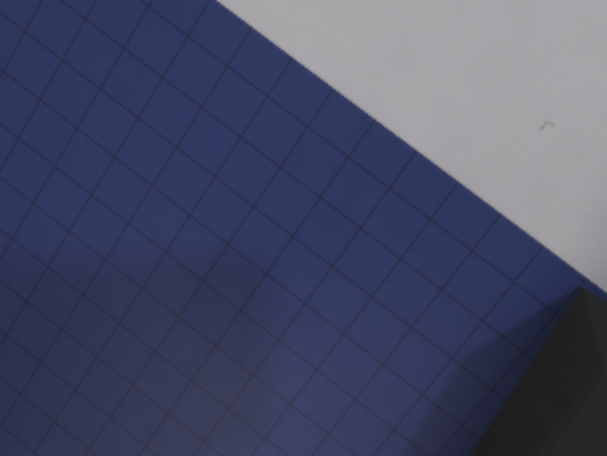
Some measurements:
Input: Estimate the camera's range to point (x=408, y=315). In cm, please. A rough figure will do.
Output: 11cm
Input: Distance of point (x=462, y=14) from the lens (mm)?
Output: 101mm
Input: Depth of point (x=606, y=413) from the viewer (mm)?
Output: 76mm
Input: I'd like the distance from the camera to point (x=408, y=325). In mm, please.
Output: 114mm
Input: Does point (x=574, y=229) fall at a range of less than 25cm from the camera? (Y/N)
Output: Y
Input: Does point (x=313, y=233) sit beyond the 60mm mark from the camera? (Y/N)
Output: Y
